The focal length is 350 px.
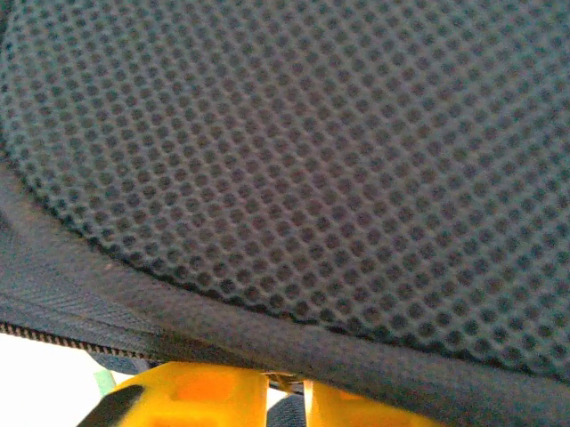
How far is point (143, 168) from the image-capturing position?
6.8 cm

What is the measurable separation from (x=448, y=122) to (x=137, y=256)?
64 millimetres

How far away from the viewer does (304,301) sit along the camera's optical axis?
0.198 feet

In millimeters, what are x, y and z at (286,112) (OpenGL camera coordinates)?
(0, 21, -71)

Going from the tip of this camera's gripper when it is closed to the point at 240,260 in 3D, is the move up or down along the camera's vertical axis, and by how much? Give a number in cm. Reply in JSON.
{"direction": "up", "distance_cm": 2.7}

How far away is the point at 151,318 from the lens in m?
0.060

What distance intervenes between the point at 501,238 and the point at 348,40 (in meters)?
0.050

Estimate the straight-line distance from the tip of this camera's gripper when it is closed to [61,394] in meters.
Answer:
0.214

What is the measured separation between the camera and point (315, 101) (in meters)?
0.071

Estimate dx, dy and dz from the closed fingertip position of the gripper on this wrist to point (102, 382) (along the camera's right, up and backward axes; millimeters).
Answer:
(-113, -68, -117)

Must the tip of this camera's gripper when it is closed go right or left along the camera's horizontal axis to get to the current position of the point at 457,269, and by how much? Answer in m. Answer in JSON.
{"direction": "right", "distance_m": 0.029}

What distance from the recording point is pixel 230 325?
0.190ft

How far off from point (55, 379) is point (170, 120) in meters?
0.235

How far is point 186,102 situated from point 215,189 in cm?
2.7

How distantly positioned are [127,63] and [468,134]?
0.080 metres

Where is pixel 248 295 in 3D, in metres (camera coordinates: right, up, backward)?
(-0.007, -0.014, -0.061)

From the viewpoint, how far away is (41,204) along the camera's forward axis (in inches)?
2.66

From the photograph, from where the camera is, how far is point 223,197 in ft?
0.218

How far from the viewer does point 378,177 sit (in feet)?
0.216

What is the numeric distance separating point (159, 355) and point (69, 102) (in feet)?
0.202

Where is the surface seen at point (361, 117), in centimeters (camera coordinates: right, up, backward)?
(1.5, 1.9, -7.0)

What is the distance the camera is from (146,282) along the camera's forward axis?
62mm
